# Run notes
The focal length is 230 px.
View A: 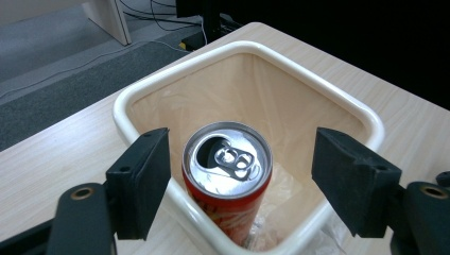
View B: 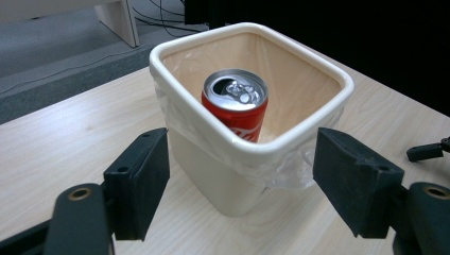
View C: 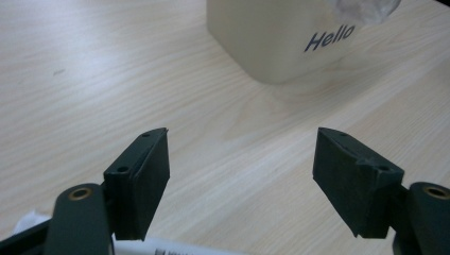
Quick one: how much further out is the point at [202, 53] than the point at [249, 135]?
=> 5.9 cm
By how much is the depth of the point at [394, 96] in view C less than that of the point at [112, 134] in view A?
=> 7.0 cm
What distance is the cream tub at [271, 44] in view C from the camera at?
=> 21.0 cm
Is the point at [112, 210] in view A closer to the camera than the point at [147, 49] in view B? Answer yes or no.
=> Yes
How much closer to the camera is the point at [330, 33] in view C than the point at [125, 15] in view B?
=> 128.7 cm
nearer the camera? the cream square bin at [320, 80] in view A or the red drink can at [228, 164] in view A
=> The red drink can
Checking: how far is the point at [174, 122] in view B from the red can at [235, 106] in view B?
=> 6.5 cm
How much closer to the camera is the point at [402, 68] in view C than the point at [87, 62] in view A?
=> 116.7 cm
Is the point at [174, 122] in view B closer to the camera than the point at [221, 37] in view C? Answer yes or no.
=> Yes
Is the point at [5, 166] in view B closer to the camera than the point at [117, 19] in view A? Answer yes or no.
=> Yes
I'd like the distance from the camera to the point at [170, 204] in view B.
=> 27.6 cm
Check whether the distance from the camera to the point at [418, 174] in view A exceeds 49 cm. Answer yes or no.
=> No
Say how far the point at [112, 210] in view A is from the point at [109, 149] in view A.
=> 27.9 cm
